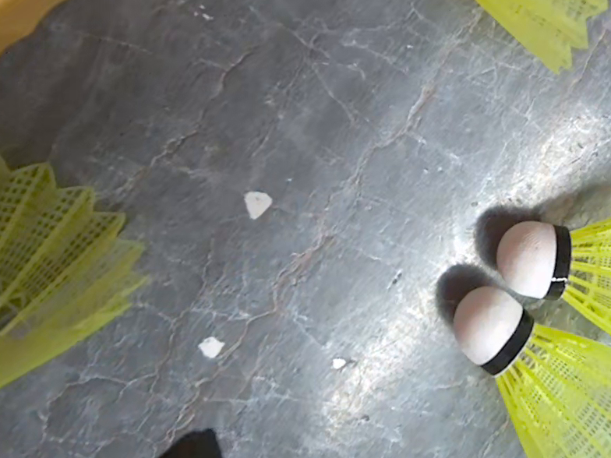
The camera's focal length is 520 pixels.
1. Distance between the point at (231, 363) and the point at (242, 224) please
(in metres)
~0.046m.
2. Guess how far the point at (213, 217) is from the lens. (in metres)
~0.192m.
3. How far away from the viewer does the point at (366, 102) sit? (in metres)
~0.184m.
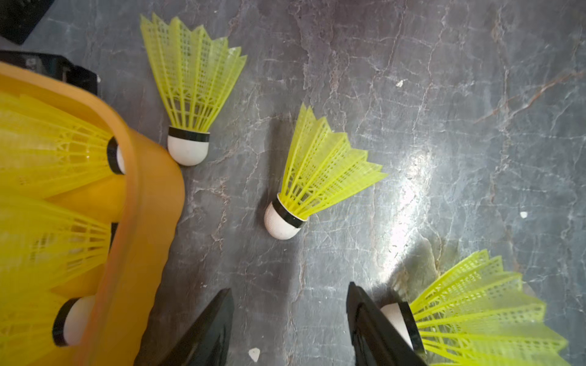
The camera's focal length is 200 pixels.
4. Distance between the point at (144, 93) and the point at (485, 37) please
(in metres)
~0.274m.
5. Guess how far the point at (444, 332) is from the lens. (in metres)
~0.116m.
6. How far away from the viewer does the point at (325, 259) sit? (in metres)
~0.152m.
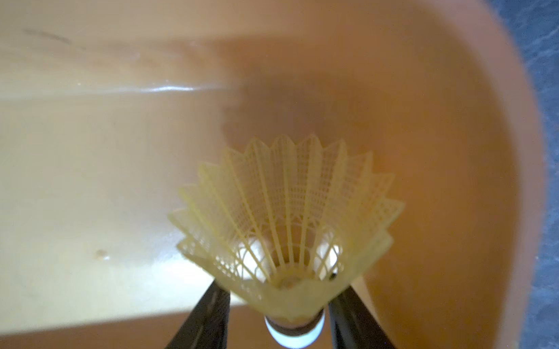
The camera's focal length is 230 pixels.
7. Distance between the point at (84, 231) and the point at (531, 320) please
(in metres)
~0.250m.
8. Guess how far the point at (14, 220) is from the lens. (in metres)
~0.092m.
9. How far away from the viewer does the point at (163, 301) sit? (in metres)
~0.110m.
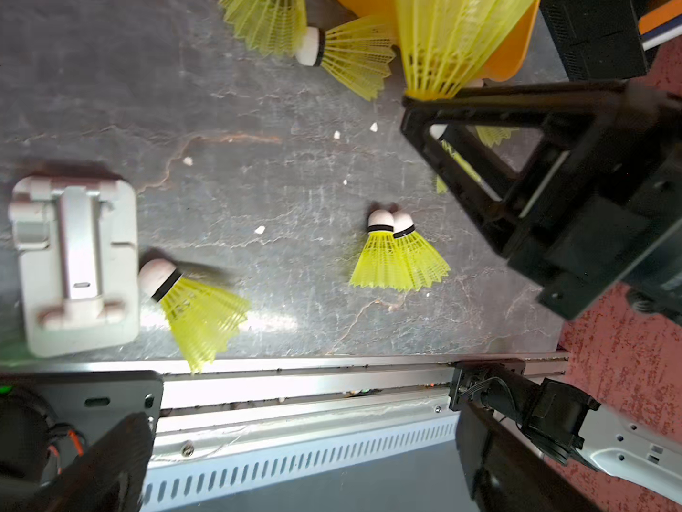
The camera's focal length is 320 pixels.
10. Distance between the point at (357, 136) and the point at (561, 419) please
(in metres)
~0.402m.
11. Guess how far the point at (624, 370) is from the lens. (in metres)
~0.703m.
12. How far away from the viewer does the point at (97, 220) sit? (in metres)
~0.188m.
